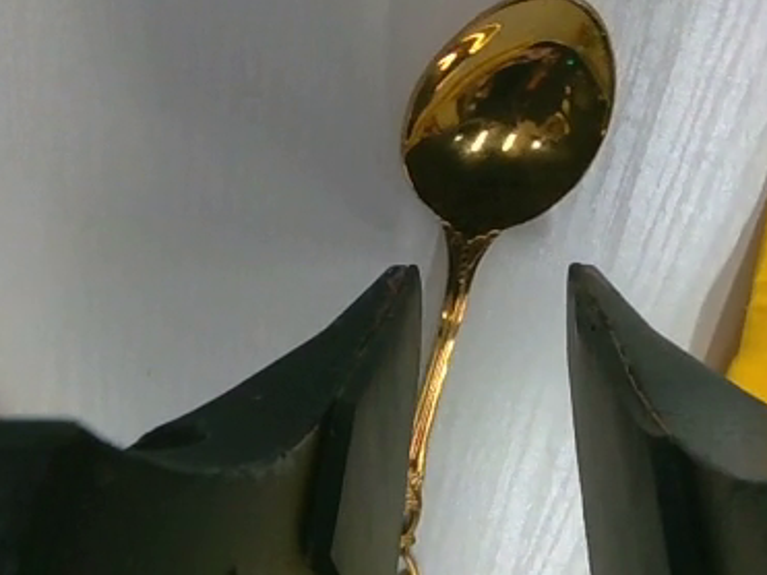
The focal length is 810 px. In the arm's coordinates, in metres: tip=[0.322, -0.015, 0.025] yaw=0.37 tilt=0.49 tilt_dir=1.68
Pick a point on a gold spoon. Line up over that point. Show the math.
Gold spoon: pixel (507, 110)
Where the gripper would land: (485, 266)
Offset right in the picture ≈ 0.003 m
Offset up in the picture ≈ 0.035 m
Picture right, in the arm's axes = (cos(yaw), sin(yaw)) = (cos(0.37), sin(0.37)) = (0.932, 0.362)
Picture up, in the arm's axes = (-sin(yaw), cos(yaw)) = (-0.362, 0.932)
Move = offset right * picture right + offset up * picture up = 0.003 * (0.932, 0.362) + 0.035 * (-0.362, 0.932) = (-0.010, 0.034) m
New position = tip + move = (0.322, -0.015) + (-0.010, 0.034) = (0.312, 0.019) m
Distance to move = sqrt((-0.010)^2 + 0.034^2) = 0.035 m
Lined up before moving (within 0.02 m)? 0.035 >= 0.02, so no
